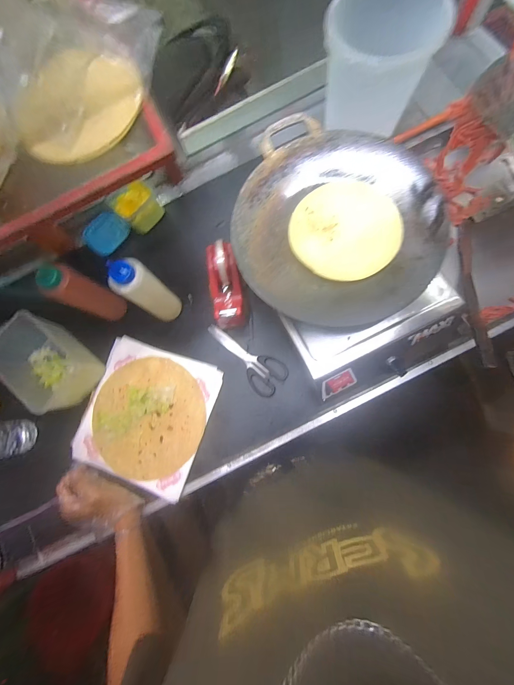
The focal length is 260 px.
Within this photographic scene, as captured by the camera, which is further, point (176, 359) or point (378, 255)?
point (176, 359)

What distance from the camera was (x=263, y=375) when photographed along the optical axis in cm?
56.7

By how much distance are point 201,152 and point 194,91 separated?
754 mm

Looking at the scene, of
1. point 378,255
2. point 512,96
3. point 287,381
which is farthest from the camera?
point 287,381

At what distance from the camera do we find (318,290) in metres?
0.436

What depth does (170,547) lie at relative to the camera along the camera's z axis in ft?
1.573

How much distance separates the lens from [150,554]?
481 mm

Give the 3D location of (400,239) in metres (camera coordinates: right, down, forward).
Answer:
(0.231, -0.166, 0.424)

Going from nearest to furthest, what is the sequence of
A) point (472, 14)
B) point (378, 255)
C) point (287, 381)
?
1. point (378, 255)
2. point (287, 381)
3. point (472, 14)

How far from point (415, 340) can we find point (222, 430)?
40.6 cm

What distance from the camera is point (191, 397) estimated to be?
570 millimetres

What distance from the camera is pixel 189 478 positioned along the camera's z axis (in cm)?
52.7

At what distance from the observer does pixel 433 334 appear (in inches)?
17.69

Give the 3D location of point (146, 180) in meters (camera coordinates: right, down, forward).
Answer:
(-0.256, -0.374, 0.609)

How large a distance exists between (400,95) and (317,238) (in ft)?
1.314

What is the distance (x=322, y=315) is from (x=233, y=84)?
1.366 m

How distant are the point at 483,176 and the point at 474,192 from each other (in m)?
0.037

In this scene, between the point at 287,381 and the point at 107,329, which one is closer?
the point at 287,381

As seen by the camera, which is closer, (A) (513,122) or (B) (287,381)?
(A) (513,122)

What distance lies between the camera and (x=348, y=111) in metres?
0.584

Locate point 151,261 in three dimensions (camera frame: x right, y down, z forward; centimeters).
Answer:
(-27.6, -21.2, 69.0)

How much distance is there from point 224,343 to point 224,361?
0.130ft

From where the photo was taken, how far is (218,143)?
70.0 centimetres
